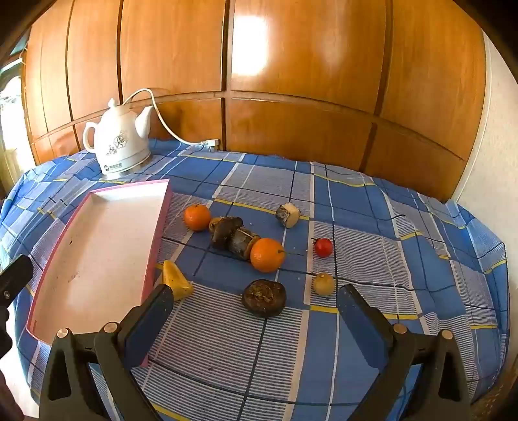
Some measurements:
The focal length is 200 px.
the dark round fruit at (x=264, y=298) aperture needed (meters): 0.05
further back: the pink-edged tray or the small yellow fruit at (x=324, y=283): pink-edged tray
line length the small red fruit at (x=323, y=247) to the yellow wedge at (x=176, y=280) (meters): 0.19
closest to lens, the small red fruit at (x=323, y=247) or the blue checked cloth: small red fruit
